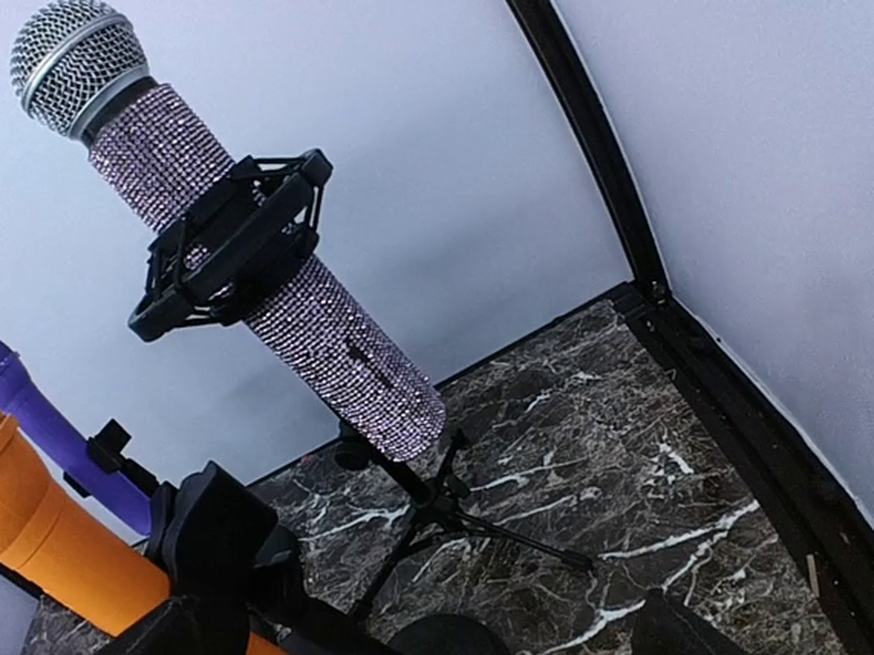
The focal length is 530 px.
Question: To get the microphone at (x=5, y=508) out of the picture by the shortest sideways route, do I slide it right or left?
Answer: left

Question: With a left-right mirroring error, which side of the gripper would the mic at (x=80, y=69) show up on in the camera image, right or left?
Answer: right

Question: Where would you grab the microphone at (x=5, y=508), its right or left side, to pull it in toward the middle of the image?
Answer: right

